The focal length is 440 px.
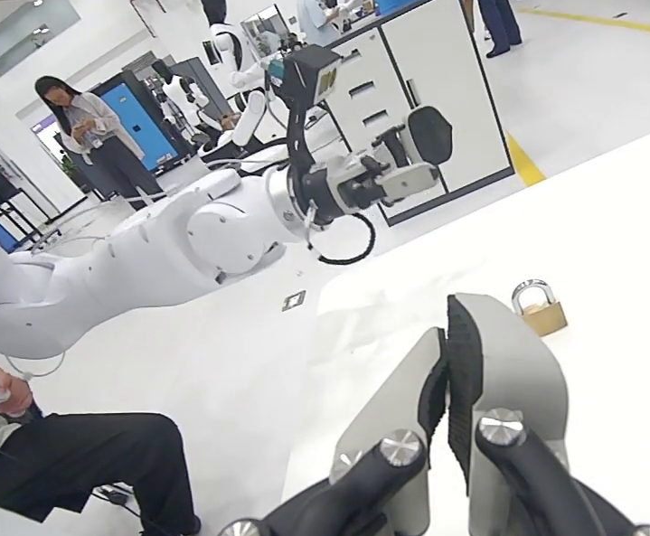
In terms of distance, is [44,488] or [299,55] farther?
[44,488]

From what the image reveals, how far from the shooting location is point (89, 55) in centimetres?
646.1

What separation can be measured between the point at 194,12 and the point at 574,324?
23.906 ft

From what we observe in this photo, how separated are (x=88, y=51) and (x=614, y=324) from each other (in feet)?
24.37

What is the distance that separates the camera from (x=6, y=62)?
20.461 ft

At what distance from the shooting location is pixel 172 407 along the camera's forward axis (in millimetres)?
2279

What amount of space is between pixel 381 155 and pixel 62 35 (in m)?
7.25

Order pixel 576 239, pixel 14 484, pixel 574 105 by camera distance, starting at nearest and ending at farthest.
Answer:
pixel 576 239
pixel 14 484
pixel 574 105

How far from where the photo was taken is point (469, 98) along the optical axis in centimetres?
210.4

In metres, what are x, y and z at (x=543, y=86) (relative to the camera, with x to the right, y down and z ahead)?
(1.629, -1.374, 3.114)

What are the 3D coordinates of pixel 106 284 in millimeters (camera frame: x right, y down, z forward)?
(-237, 21, 538)

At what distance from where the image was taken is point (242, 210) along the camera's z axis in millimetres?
472

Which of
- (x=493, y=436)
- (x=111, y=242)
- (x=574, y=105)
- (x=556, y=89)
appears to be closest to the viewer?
(x=493, y=436)

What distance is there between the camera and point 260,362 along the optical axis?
2.18m

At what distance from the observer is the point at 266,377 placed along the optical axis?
2064mm

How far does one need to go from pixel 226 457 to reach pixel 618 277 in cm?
170.5

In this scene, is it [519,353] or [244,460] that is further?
[244,460]

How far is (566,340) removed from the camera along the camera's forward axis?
1.145 feet

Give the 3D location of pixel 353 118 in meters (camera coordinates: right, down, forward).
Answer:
(0.155, -0.710, 2.196)

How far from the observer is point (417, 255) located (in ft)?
2.03

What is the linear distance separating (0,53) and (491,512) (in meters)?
7.70

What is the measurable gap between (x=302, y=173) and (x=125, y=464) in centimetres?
107.2

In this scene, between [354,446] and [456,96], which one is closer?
[354,446]
